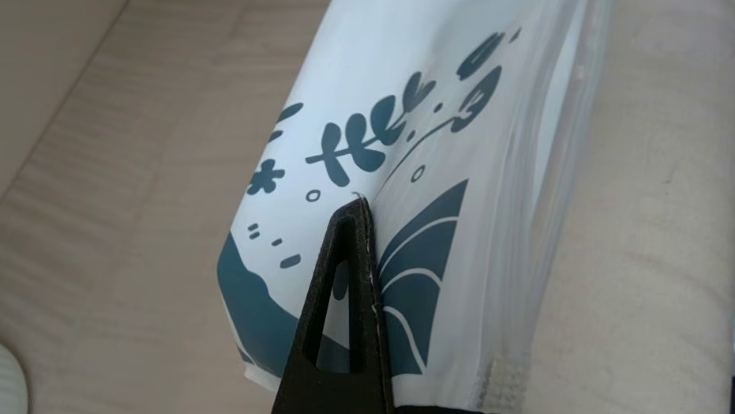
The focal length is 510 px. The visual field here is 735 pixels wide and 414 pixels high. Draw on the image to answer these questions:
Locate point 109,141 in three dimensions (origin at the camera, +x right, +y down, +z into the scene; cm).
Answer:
(-15.1, -3.9, 29.4)

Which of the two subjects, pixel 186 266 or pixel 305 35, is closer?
pixel 186 266

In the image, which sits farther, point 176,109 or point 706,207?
point 176,109

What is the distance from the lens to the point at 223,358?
0.698 ft

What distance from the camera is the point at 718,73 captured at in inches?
9.29

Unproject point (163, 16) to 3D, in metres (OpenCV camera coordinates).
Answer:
(-0.136, -0.126, 0.339)

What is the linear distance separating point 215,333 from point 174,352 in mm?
21

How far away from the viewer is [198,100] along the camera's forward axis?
0.961ft

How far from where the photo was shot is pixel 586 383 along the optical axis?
7.14 inches

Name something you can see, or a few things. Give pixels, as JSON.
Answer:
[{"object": "printed bag", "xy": [436, 181]}]

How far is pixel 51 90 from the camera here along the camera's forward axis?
317mm

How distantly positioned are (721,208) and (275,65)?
8.72 inches

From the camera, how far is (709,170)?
0.215 meters

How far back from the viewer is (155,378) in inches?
8.41

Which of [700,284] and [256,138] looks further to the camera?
[256,138]

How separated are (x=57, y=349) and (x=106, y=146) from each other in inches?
4.73

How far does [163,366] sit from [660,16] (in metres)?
0.273

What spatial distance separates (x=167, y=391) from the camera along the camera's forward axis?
210 millimetres
